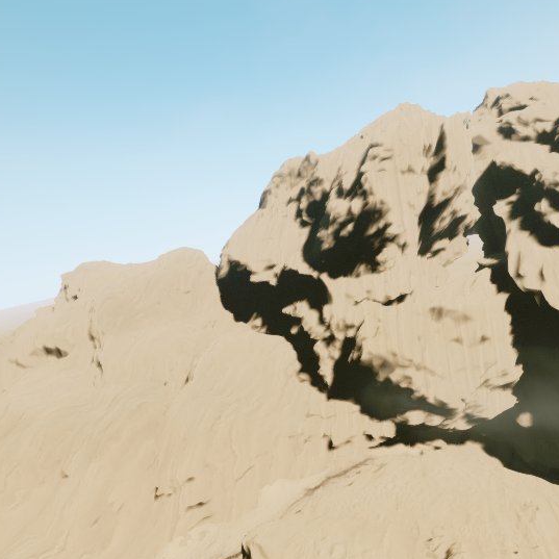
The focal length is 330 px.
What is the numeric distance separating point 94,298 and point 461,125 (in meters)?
57.3

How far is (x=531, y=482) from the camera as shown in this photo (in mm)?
24180

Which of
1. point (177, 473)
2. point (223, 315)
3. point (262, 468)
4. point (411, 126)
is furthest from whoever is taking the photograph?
point (223, 315)

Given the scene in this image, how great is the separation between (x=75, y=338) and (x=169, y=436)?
24074 mm

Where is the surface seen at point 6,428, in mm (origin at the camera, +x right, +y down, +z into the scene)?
(-27265, 14842, 34544)

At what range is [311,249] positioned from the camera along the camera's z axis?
49618 millimetres

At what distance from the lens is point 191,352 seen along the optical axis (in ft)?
164

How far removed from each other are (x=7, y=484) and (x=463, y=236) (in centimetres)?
6492

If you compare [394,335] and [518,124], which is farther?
[518,124]

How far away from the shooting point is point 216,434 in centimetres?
3580

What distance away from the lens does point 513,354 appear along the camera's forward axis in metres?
37.4

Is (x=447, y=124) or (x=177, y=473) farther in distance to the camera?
(x=447, y=124)

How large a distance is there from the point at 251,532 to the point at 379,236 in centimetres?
3207

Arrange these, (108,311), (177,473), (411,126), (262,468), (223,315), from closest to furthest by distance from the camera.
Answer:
(177,473) → (262,468) → (411,126) → (108,311) → (223,315)

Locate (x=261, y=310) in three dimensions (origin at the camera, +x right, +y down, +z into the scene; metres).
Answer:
(-2.88, 5.13, 55.96)

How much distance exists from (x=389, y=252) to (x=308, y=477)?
27594 millimetres

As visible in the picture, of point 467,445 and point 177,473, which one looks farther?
point 467,445

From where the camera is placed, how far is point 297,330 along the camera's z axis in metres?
48.2

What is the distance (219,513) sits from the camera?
34.8 m

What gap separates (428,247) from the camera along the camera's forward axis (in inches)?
1947

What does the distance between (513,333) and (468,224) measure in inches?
740

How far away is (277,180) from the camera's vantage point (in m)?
61.2

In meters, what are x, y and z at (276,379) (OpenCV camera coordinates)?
(-0.35, 13.28, 44.99)
